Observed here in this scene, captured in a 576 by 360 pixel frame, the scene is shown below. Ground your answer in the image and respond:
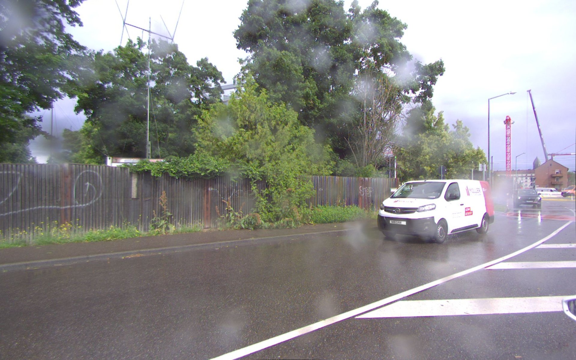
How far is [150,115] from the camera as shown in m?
27.9

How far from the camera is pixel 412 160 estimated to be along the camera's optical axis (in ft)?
131

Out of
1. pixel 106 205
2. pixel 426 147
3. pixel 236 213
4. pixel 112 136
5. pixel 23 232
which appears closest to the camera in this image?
pixel 23 232

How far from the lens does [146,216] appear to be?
936 cm

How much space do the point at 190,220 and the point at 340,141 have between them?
10.8 meters

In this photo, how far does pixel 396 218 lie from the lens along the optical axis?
9263 mm

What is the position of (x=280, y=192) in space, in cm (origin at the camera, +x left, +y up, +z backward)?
(36, -39, -1154)

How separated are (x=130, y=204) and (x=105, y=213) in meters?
0.69

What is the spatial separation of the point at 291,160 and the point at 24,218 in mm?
9547

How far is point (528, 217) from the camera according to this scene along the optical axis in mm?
27661

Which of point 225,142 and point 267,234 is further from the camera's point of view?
point 225,142

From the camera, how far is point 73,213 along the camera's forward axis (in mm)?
8306

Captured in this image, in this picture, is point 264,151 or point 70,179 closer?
point 70,179

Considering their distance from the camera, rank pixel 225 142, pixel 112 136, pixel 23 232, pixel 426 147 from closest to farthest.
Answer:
pixel 23 232, pixel 225 142, pixel 112 136, pixel 426 147

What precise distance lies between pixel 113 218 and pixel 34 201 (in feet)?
6.14

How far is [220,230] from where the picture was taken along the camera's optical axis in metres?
10.2

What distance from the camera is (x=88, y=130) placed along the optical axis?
40.1 meters

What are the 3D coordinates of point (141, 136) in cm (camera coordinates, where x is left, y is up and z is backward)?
(1190, 354, -2357)

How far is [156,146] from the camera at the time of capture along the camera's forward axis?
24701 millimetres

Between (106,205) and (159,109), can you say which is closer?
(106,205)

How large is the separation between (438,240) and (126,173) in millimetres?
9525

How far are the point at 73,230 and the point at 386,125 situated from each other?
52.2 ft

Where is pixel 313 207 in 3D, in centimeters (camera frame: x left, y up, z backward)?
(-105, -108, -1309)
